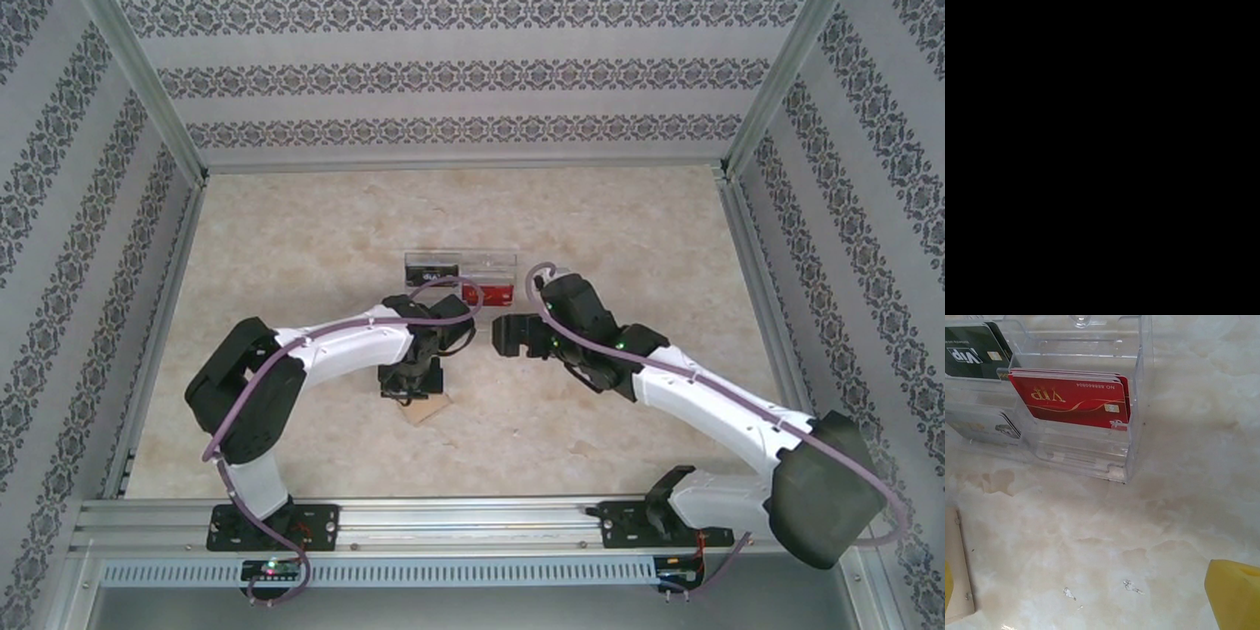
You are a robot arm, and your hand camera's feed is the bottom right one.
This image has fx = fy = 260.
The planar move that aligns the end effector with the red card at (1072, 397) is 4mm left and 42mm up.
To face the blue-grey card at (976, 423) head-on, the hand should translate 96mm left and 11mm up.
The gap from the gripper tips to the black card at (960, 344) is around 208mm.
